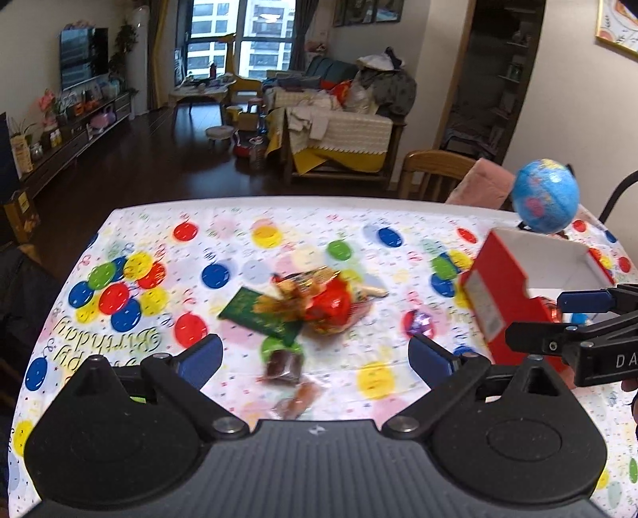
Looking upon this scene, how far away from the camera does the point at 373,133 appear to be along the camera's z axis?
181.8 cm

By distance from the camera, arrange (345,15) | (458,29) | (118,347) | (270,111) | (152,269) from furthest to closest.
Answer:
(345,15), (270,111), (458,29), (152,269), (118,347)

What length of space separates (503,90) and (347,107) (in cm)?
207.0

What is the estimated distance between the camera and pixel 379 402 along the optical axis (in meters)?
0.266

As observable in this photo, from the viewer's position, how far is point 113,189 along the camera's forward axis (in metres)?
1.837

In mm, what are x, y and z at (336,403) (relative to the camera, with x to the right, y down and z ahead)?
(19, 131, 262)

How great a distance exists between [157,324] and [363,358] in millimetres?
229

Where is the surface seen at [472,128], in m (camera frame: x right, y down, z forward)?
(1.925, -1.698, 3.039)

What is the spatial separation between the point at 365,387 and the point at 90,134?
345.3 cm

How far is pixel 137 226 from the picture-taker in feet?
1.372

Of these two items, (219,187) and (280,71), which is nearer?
(219,187)

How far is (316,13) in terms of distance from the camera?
3.241 metres

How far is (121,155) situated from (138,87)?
184.6cm

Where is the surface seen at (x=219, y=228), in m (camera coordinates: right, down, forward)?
(-0.147, -0.057, 0.439)

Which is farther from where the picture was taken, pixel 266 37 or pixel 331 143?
pixel 266 37

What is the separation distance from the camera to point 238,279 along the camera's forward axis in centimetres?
36.6

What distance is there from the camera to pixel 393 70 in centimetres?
170.3

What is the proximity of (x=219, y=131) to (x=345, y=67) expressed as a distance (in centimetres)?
141.1

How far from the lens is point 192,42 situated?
3377 mm

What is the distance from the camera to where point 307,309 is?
0.954ft

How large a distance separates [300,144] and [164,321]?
68.50 inches

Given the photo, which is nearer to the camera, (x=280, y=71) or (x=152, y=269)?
(x=152, y=269)

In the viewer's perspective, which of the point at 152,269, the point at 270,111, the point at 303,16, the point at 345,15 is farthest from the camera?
the point at 303,16
